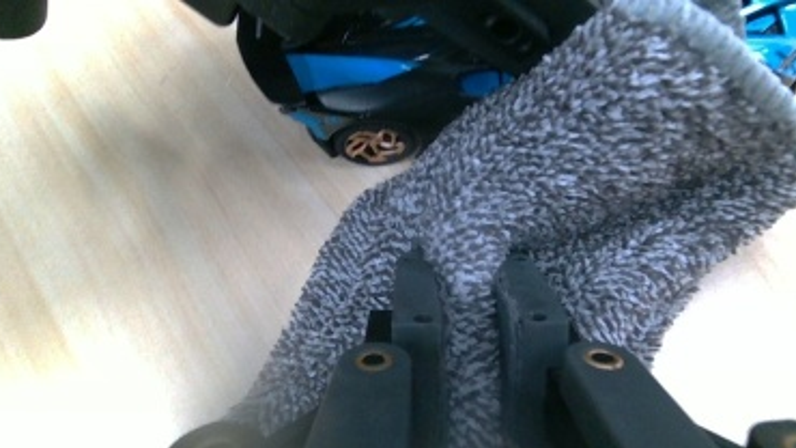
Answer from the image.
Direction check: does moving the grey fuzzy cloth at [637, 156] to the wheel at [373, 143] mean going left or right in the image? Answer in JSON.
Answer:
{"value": "left"}
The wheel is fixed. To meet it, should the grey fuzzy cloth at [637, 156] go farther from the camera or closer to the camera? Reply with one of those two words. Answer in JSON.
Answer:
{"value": "farther"}
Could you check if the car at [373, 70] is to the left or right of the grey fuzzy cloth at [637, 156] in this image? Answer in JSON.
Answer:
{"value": "left"}
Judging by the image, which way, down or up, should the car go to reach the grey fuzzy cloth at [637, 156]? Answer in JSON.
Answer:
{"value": "down"}
